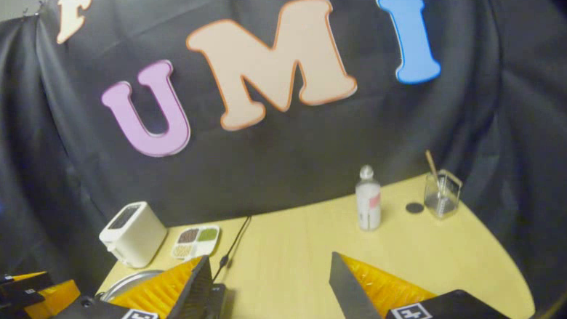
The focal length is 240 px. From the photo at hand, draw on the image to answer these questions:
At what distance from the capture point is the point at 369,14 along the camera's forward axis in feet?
1.471

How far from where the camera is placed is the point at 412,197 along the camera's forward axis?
0.640m

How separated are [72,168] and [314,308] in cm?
90.3

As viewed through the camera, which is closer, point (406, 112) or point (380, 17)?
point (380, 17)

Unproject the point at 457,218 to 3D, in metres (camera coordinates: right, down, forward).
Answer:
(0.479, 0.176, 0.487)

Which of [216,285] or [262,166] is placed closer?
[216,285]

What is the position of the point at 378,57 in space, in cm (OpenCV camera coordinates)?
(24.5, -29.4, 50.7)

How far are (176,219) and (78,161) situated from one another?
0.424 m

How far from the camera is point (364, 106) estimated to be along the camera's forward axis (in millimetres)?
576

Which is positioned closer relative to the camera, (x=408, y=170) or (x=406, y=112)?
(x=406, y=112)

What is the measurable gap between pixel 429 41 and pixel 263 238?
0.810 metres

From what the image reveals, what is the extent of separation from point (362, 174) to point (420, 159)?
0.972 ft

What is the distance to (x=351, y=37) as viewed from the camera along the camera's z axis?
1.580 ft

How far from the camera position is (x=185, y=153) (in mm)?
626

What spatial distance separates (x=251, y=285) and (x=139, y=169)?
49.9cm

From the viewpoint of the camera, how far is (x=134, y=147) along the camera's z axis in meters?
0.585

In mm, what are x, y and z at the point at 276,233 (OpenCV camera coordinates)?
(-18, 248, 657)

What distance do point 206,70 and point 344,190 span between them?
0.562 meters

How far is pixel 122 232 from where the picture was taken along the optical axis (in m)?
0.544

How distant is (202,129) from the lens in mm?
598

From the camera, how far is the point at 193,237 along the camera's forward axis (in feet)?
2.259
